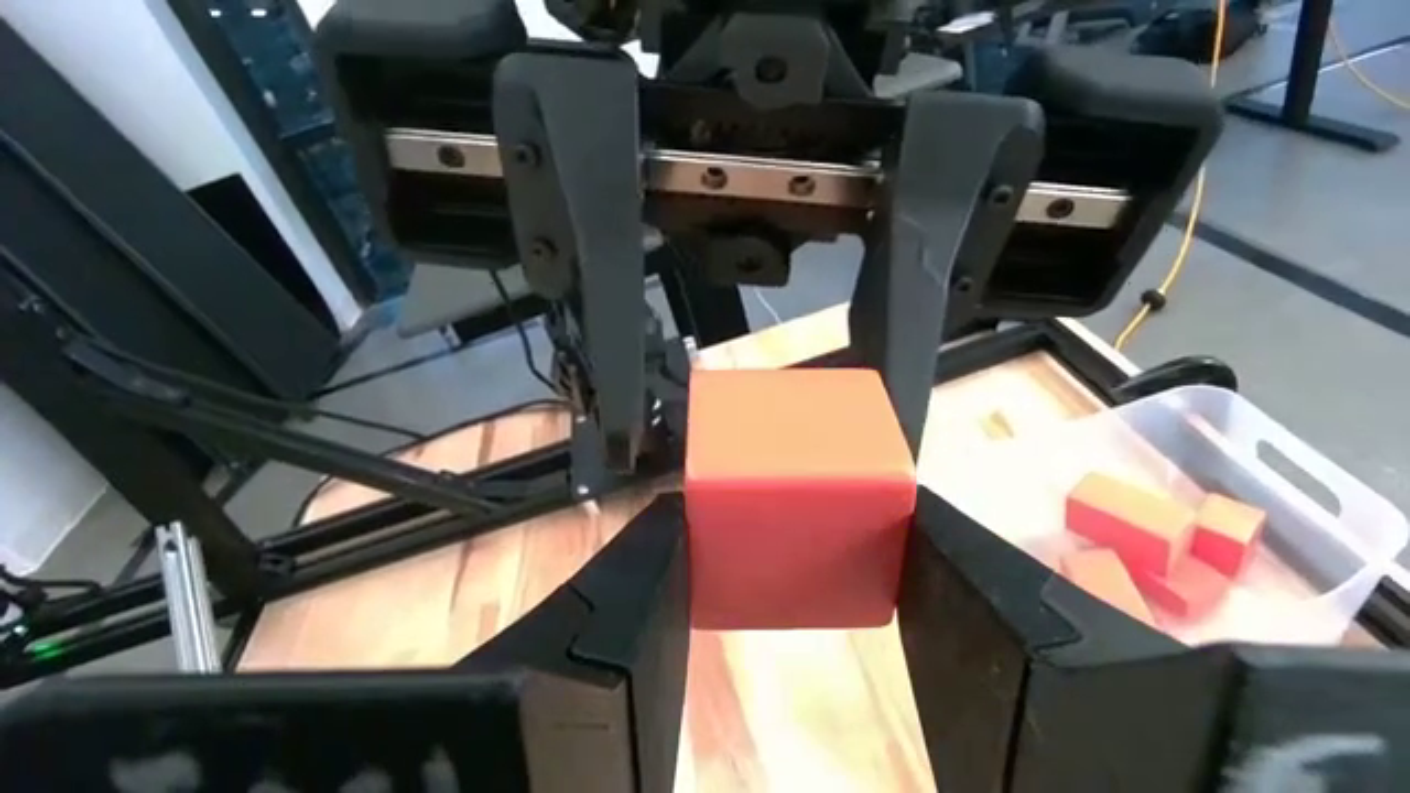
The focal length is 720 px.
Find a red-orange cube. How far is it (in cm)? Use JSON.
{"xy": [800, 465], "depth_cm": 9.3}
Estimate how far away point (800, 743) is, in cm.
40.3
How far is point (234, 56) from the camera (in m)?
2.928
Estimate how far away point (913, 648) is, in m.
0.088
